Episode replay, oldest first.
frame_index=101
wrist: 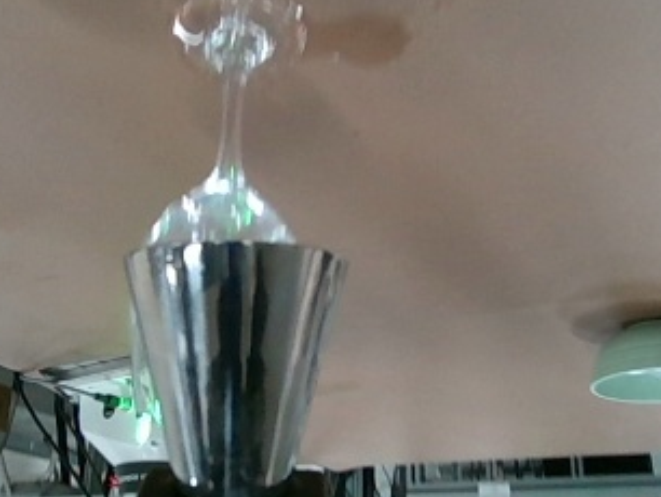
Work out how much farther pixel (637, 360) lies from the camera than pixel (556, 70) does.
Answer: 0.347 m
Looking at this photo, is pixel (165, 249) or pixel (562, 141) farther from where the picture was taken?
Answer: pixel (562, 141)
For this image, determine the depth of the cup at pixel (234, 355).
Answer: 0.145 m
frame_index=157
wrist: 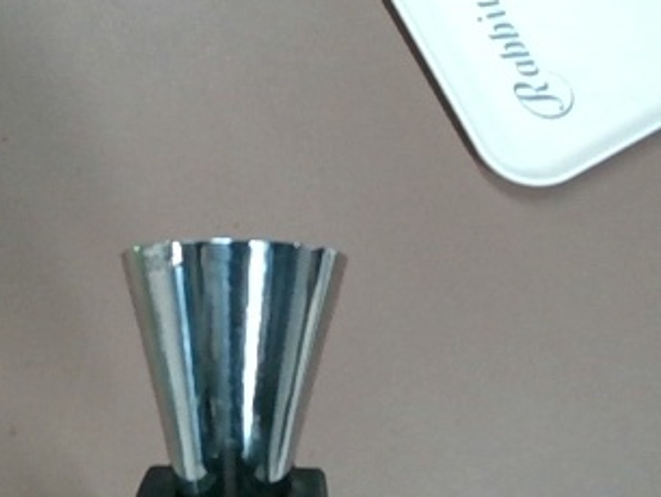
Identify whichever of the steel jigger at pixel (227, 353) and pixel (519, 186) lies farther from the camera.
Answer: pixel (519, 186)
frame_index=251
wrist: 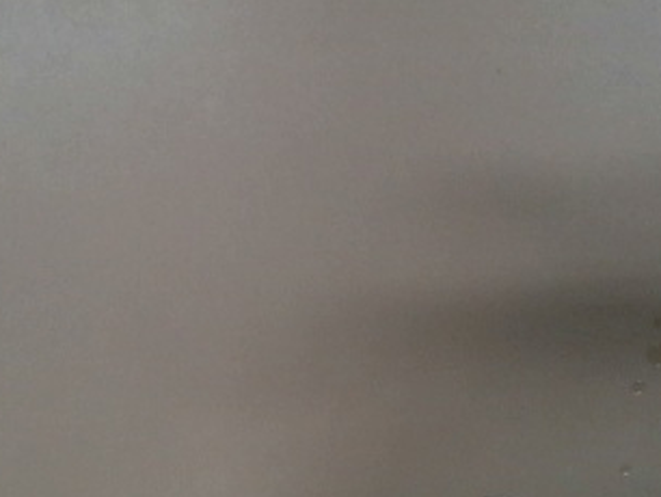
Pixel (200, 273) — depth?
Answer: 0.632 m
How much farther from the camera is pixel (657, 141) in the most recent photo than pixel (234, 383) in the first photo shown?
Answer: 0.483 m
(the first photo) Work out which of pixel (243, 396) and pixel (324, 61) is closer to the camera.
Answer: pixel (243, 396)
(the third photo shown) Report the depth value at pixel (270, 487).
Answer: 0.668 m
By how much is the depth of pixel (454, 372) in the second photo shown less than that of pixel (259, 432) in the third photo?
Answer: 0.233 m
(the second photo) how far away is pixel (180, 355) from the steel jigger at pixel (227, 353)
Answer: 0.009 m
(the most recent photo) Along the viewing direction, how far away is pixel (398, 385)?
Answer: 0.657 m
